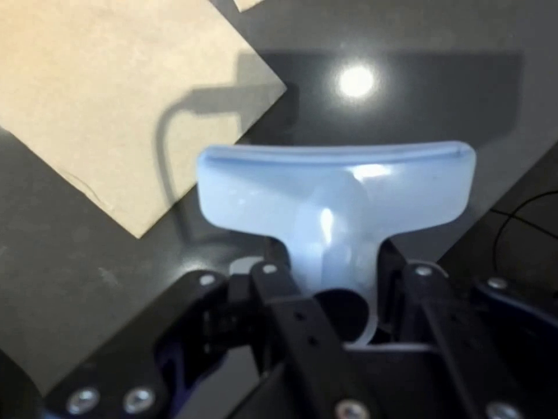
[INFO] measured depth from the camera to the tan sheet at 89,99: 23.9 cm
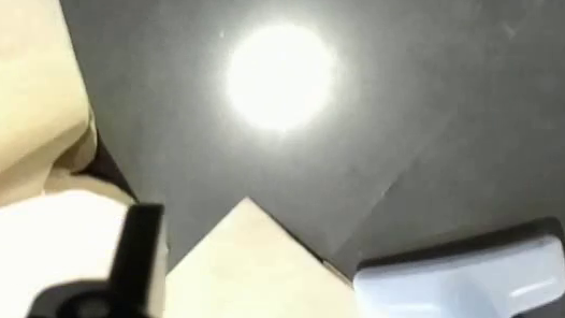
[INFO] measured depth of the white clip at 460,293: 34.0 cm
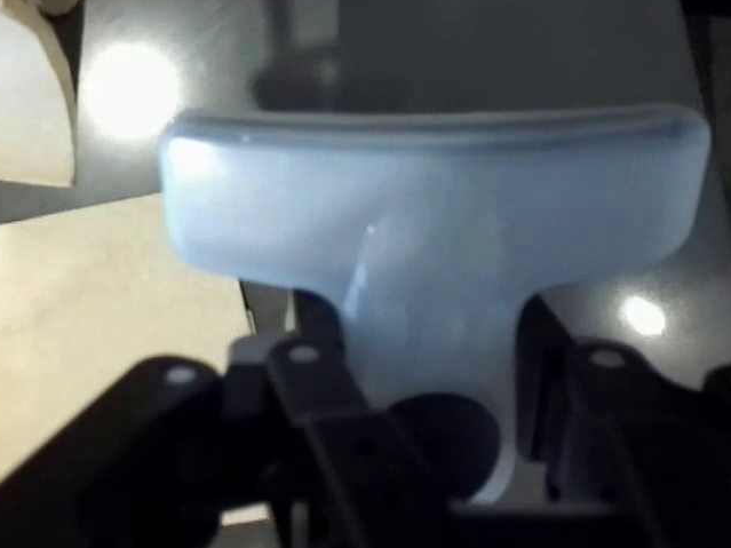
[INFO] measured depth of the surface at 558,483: 14.3 cm
